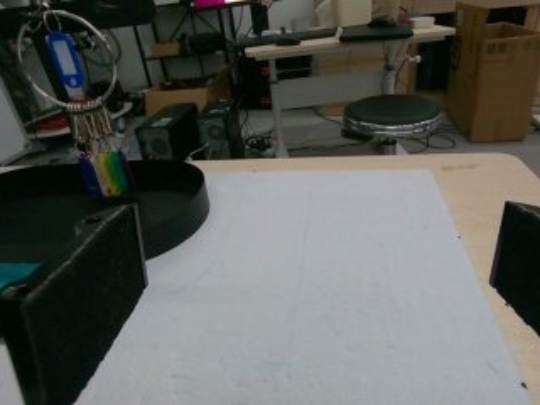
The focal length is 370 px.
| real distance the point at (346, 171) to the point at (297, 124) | 216 cm. |
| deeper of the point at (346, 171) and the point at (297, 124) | The point at (297, 124). |
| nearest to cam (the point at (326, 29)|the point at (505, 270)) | The point at (505, 270). |
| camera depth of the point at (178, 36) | 314 cm. |
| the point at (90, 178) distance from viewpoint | 38 cm. |
